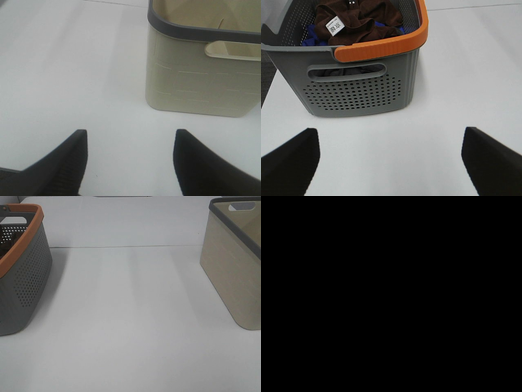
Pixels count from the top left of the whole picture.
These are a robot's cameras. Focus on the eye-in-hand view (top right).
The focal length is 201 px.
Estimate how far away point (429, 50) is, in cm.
56.6
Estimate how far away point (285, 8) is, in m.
0.423
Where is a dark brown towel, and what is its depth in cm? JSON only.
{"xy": [361, 20], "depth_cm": 43.7}
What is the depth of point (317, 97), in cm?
36.4
